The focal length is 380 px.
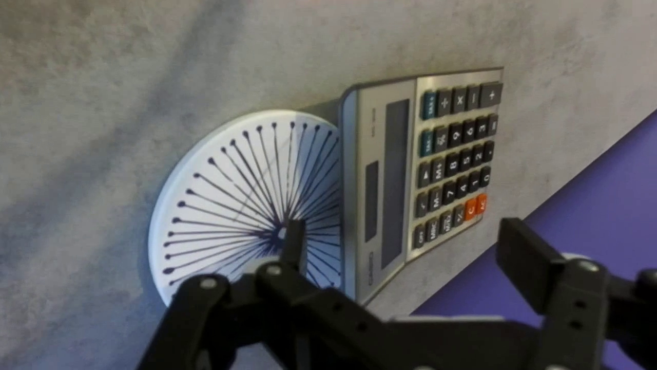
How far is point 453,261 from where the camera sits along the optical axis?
0.279m

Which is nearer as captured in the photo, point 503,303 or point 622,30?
point 503,303

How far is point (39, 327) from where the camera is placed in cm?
12.2

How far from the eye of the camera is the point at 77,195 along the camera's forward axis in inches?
4.64

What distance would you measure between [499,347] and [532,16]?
0.796ft

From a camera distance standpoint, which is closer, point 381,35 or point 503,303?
point 381,35

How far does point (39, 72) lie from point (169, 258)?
0.069 metres

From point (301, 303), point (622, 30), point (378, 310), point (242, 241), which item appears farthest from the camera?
point (622, 30)

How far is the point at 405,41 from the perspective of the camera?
0.611 feet

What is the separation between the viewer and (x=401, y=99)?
166 mm

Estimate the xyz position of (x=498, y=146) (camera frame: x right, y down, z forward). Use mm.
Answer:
(121, -29, 272)

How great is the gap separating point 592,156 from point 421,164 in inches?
12.11

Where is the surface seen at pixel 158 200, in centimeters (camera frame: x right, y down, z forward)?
(-6.0, 0.5, 13.2)

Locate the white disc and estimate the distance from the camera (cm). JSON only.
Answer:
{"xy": [220, 205], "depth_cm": 14.2}

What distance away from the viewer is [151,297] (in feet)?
0.466

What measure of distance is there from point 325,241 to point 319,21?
9.7 cm

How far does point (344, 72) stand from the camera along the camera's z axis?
0.553 ft

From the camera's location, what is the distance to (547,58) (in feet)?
0.917
